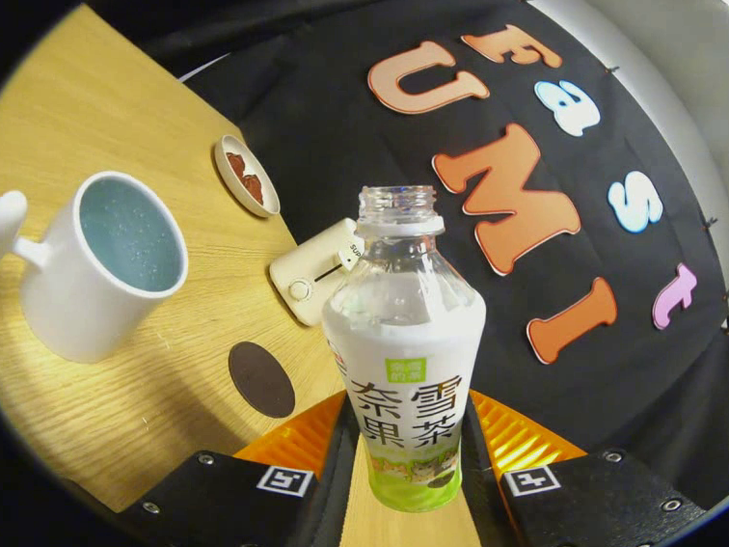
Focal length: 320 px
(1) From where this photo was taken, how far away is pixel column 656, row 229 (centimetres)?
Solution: About 66 centimetres from the camera.
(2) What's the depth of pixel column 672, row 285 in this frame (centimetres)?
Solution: Depth: 65 centimetres.
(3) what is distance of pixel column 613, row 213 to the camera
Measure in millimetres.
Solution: Somewhere near 666 millimetres.
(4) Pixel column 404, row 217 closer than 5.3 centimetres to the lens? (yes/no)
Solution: No
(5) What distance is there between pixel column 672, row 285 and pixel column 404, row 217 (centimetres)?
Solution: That's roughly 112 centimetres.
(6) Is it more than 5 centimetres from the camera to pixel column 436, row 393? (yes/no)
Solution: Yes
